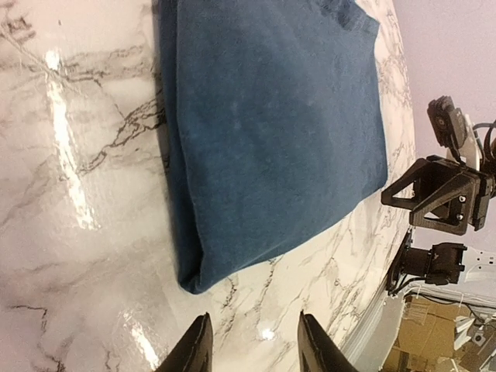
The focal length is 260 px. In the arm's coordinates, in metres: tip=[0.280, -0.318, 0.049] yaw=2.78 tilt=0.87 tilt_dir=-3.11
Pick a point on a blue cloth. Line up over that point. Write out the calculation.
Blue cloth: pixel (277, 149)
Where the gripper would land: (198, 295)
Error right in the image ≈ 0.040 m
Error up in the image ≈ 0.069 m
Image right, in the arm's axes = (cos(yaw), sin(yaw)) = (cos(2.78), sin(2.78)) = (-0.935, 0.354)
Image up, in the arm's axes = (-sin(yaw), cos(yaw)) = (-0.354, -0.935)
Move = error right · image right + error up · image up = 0.040 · (-0.935, 0.354) + 0.069 · (-0.354, -0.935) = (-0.062, -0.050) m
Goal = tip + move = (0.280, -0.318) + (-0.062, -0.050) = (0.218, -0.368) m
Distance to move = √((-0.062)² + (-0.050)²) = 0.080 m
Already lined up (within 0.02 m)? 0.080 ≥ 0.02, so no
